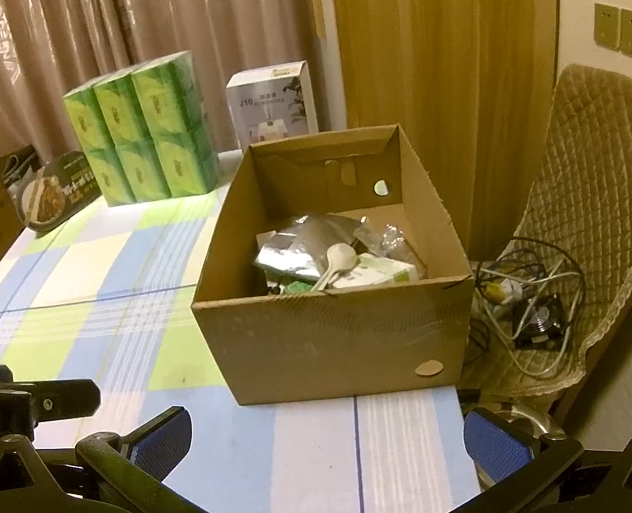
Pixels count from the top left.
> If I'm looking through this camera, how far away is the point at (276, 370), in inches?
~13.5 in
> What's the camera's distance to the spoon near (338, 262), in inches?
~17.1 in
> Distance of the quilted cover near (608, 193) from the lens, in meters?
~0.608 m
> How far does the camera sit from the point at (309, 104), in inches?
~29.0 in
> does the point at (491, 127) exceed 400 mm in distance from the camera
yes
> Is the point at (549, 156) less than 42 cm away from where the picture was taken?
no
